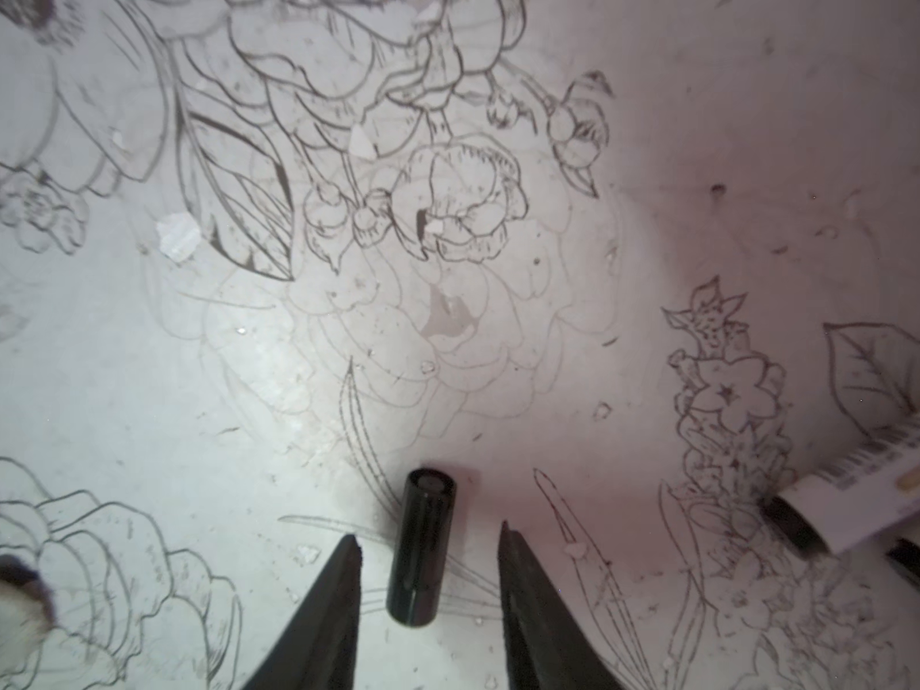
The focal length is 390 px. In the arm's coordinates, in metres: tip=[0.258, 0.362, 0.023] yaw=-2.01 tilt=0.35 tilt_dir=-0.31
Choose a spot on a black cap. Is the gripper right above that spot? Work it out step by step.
Black cap: pixel (420, 547)
Where the gripper would land: (431, 553)
Gap right in the picture ≈ -0.003 m
Gap up in the picture ≈ 0.002 m
Picture right, in the arm's axes = (cos(yaw), sin(yaw)) = (cos(-2.01), sin(-2.01)) = (-0.425, -0.905)
Picture up, in the arm's axes = (-sin(yaw), cos(yaw)) = (0.905, -0.425)
Move = gap right × picture right + gap up × picture up = -0.003 × (-0.425, -0.905) + 0.002 × (0.905, -0.425) = (0.003, 0.002) m
New position = tip + move = (0.258, 0.362) + (0.003, 0.002) = (0.261, 0.364) m
Length of the move = √(0.003² + 0.002²) = 0.004 m
Lined up (within 0.02 m)? 0.004 < 0.02, so yes
